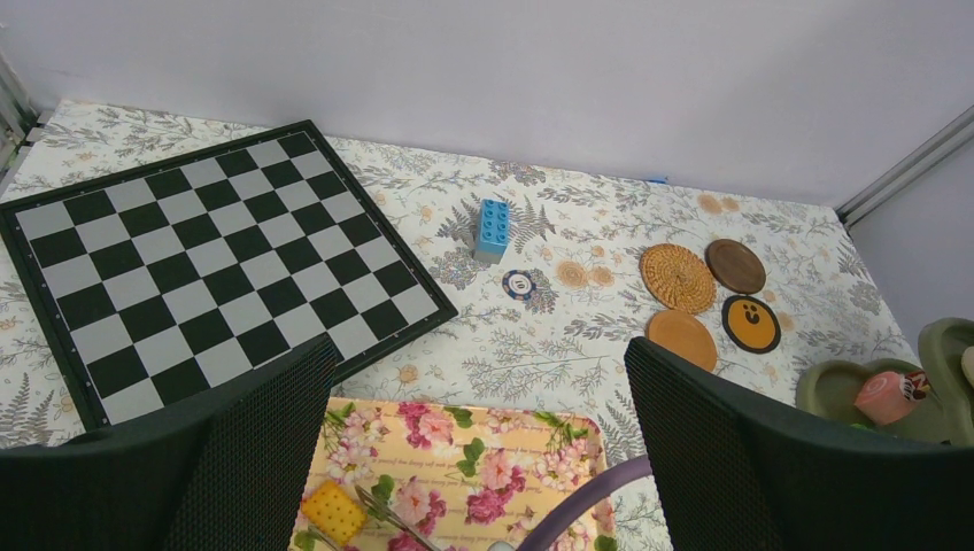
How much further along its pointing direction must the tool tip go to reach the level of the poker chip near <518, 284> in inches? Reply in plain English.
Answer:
The poker chip near <518, 284>: 11.3 inches.
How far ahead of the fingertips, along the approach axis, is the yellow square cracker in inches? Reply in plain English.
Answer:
It's 1.3 inches.
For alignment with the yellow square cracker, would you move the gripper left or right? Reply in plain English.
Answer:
Looks like left.
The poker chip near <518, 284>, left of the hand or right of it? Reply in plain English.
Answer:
Confirmed: right.
